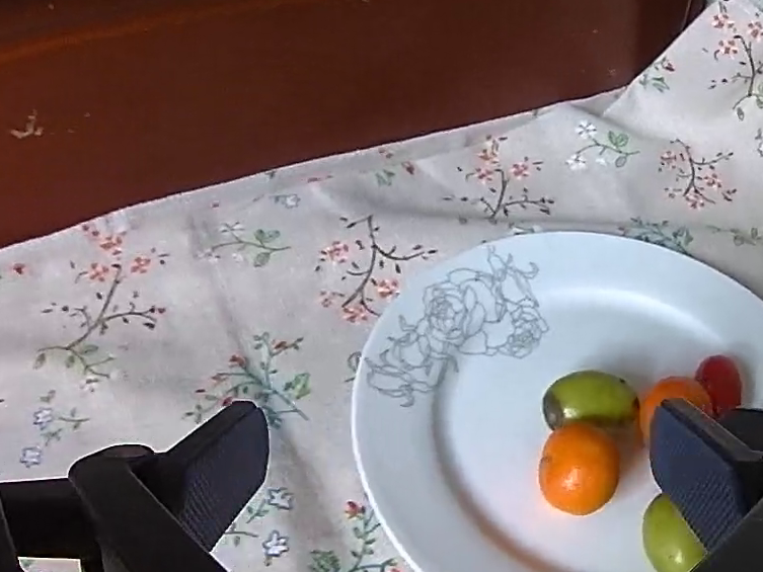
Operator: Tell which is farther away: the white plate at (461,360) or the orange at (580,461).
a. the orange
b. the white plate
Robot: b. the white plate
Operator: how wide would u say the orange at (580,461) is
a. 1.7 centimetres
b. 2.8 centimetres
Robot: b. 2.8 centimetres
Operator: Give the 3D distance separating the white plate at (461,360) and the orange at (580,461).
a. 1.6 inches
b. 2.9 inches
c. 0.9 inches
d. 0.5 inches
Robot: b. 2.9 inches
